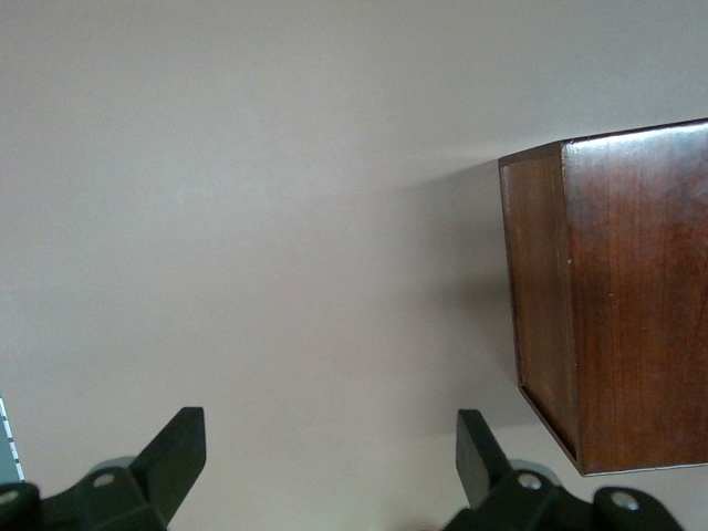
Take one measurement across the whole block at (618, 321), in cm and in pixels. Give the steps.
Physical size ≈ 34.0 cm
Edges: (602, 135), (632, 470)
Size in the image = sqrt((632 - 602)^2 + (470 - 135)^2) = 336 px
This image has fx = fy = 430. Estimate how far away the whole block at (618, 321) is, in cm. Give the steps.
Depth = focal length * physical size / size in the image = 430 * 34.0 / 336 = 43.5 cm
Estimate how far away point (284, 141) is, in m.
0.61
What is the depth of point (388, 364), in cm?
65.8
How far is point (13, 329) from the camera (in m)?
0.68
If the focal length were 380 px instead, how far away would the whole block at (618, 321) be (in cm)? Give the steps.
Depth = focal length * physical size / size in the image = 380 * 34.0 / 336 = 38.5 cm
